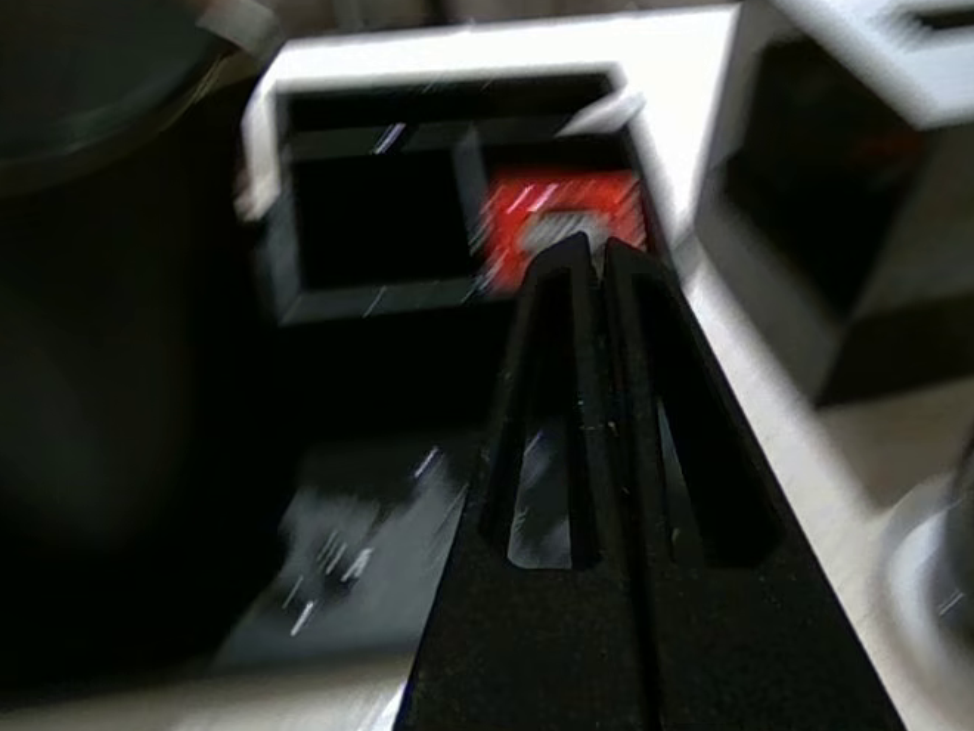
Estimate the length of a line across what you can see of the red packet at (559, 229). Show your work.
Physical size ≈ 7.0 cm
Edges: (488, 231), (644, 228)
Size in pixels = sqrt((644 - 488)^2 + (231 - 228)^2) = 156 px
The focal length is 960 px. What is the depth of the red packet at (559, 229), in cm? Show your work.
Depth = focal length * physical size / size in pixels = 960 * 7.0 / 156 = 43.1 cm
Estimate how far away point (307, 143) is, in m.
0.427
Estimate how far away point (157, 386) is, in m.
0.302
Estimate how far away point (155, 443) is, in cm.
31.8
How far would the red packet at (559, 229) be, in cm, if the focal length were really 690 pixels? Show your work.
Depth = focal length * physical size / size in pixels = 690 * 7.0 / 156 = 31.0 cm
